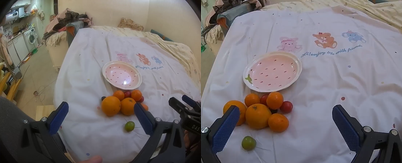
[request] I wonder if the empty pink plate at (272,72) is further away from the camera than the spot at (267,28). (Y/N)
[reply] N
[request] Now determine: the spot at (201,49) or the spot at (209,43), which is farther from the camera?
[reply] the spot at (201,49)
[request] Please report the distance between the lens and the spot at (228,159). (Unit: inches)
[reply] 6.4 in
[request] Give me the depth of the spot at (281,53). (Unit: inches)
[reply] 16.4 in
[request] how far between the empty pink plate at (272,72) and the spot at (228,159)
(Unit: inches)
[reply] 11.9 in
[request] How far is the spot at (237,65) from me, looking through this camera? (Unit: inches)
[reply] 15.4 in
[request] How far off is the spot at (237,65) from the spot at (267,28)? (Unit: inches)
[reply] 13.1 in
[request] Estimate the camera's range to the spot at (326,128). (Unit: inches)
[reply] 8.6 in
